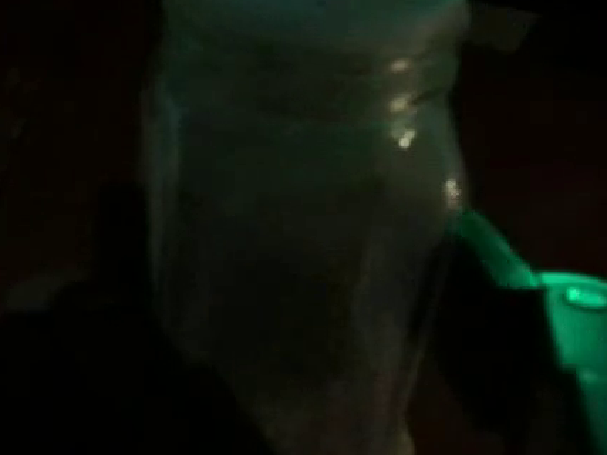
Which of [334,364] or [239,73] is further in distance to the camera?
[334,364]

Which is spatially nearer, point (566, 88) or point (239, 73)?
point (239, 73)

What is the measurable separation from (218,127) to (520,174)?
9.45 inches

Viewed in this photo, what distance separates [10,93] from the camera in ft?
1.049

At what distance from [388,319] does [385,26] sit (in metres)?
0.043

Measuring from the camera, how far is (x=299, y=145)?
5.27 inches

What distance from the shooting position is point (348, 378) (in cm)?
15.3

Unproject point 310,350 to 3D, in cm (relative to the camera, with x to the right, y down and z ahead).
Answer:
(0.0, 1.7, 14.9)

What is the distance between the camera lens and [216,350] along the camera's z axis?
0.148 m

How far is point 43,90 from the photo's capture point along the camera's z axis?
324 mm

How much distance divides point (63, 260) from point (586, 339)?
19.1 centimetres

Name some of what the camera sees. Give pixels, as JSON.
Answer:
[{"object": "clear salt shaker", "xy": [303, 192]}]

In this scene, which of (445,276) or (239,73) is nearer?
(239,73)

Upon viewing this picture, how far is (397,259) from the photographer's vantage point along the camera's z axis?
0.146 meters

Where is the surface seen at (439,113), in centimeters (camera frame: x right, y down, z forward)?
(1.7, -1.5, 14.1)

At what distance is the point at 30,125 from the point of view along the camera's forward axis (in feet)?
1.032

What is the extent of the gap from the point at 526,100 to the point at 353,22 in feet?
0.861

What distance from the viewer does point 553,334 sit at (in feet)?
0.423
